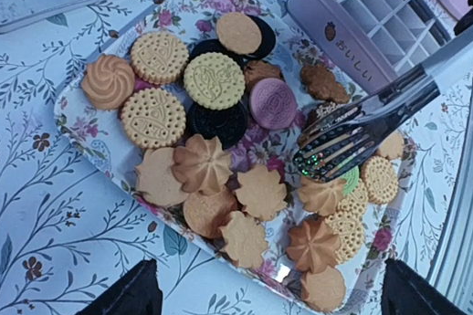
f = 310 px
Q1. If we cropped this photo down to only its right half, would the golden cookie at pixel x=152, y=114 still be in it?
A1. no

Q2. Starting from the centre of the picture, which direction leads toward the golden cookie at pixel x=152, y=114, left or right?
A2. left

